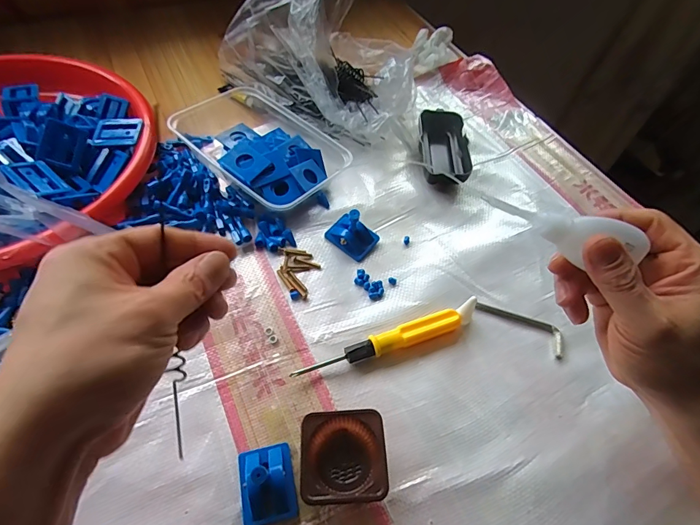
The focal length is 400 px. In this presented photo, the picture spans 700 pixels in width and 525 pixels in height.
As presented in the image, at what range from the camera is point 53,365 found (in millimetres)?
151

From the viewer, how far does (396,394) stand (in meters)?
0.309

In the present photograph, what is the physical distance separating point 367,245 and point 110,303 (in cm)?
24.6

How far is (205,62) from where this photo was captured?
1.828 feet

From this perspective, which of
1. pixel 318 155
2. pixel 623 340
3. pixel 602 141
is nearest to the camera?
pixel 623 340

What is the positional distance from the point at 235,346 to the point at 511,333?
0.756 feet

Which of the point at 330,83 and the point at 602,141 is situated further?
the point at 602,141

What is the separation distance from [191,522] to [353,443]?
0.366 ft

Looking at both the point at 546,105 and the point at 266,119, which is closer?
the point at 266,119

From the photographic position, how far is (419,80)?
56.4 cm

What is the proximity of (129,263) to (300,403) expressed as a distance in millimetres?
161

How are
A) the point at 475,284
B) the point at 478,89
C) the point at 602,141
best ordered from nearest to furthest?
1. the point at 475,284
2. the point at 478,89
3. the point at 602,141

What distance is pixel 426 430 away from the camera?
0.968 ft

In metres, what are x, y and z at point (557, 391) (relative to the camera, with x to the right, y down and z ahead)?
(0.165, 0.103, 0.322)

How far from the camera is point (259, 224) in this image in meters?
0.390

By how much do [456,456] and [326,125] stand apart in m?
0.360

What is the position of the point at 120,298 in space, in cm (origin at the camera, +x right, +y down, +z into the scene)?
(-9.8, 1.5, 17.2)

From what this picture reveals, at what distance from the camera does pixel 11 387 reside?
0.146 metres

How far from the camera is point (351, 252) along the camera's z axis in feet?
1.247

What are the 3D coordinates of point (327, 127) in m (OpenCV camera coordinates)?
(-0.026, -0.155, 0.466)

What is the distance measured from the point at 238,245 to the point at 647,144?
5.703 ft

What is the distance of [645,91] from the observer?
51.15 inches

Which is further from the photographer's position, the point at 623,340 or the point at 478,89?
the point at 478,89
